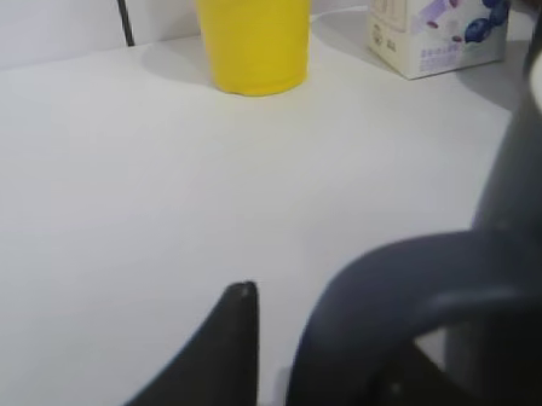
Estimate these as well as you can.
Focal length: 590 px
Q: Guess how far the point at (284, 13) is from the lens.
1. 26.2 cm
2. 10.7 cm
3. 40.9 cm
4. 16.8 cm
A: 1
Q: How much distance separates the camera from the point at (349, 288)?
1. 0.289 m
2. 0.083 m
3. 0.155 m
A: 2
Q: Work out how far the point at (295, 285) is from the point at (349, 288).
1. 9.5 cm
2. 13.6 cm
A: 1
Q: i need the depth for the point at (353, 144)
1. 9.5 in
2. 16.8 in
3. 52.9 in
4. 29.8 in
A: 1
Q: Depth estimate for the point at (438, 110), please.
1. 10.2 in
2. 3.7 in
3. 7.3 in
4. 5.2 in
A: 1
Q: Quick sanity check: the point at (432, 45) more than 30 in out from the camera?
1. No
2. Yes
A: 1
